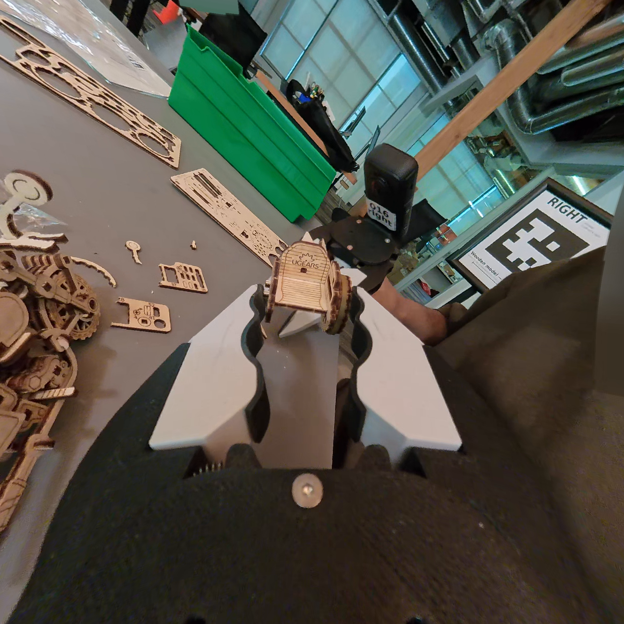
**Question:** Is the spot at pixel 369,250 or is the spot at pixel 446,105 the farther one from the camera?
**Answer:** The spot at pixel 446,105, it's more distant.

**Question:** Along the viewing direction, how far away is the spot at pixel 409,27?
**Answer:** I'd say 14.9 feet.

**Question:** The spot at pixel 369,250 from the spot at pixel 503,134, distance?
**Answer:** That's roughly 19.1 feet.

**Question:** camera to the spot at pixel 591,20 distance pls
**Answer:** 6.6 feet or so.

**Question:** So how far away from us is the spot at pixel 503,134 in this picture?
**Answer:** Its depth is about 14.1 feet.

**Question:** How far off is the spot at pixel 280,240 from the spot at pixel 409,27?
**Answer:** approx 21.6 feet

